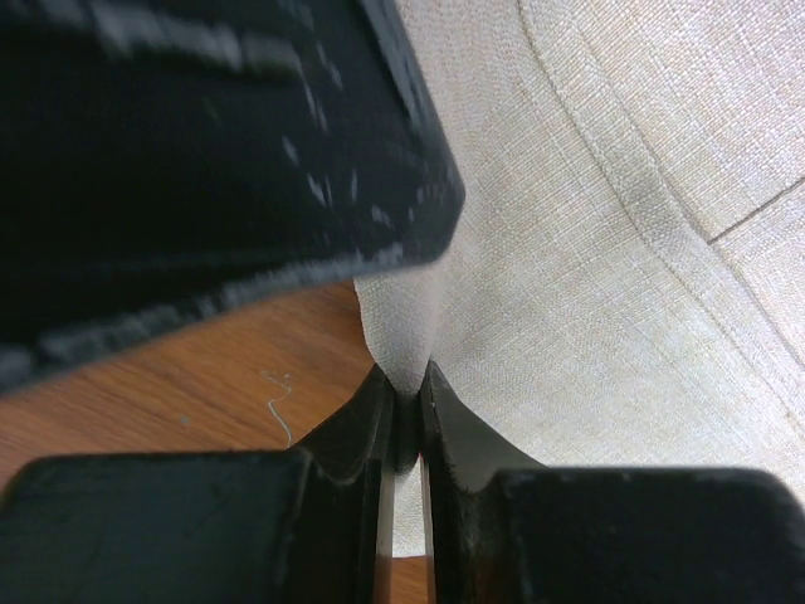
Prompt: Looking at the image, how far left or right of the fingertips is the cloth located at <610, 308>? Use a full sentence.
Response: Lining my fingers up with the cloth located at <610, 308> takes a sideways move of 2.3 in to the right.

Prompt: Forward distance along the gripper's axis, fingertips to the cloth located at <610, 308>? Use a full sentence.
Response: Along the gripper's pointing direction, the cloth located at <610, 308> lies ahead of the fingertips by 0.3 in.

